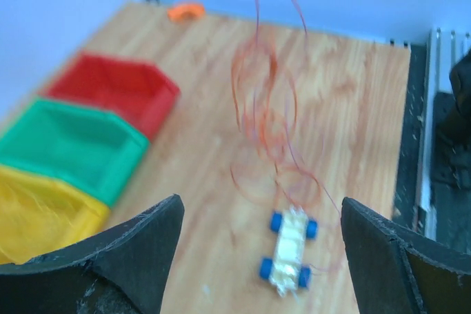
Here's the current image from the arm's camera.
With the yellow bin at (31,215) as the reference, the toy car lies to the right in the picture.
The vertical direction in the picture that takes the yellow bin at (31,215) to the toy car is down.
